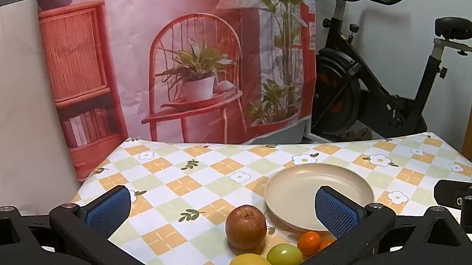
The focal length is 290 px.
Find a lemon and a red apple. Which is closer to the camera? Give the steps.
Lemon: pixel (247, 260), depth ≈ 31.6 cm
Red apple: pixel (245, 222), depth ≈ 38.3 cm
Comparison: 31.6 < 38.3
Answer: lemon
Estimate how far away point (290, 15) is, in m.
1.277
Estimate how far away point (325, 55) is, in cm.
148.4
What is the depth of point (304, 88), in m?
1.469
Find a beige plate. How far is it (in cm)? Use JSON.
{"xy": [292, 189], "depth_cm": 51.1}
